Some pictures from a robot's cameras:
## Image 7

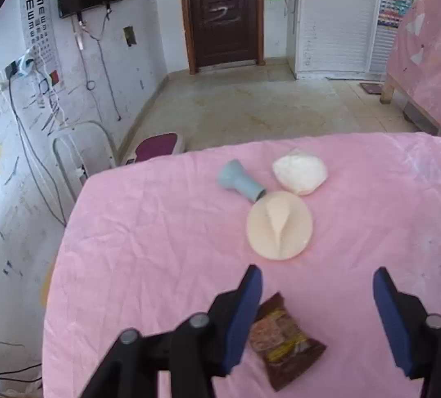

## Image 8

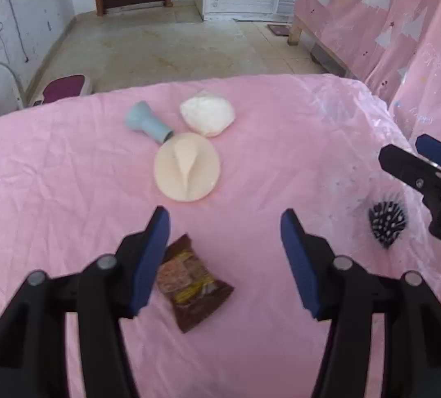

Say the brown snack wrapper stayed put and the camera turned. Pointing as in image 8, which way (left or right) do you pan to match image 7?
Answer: left
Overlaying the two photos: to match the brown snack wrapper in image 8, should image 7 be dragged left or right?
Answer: left
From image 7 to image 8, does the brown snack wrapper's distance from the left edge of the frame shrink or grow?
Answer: shrink
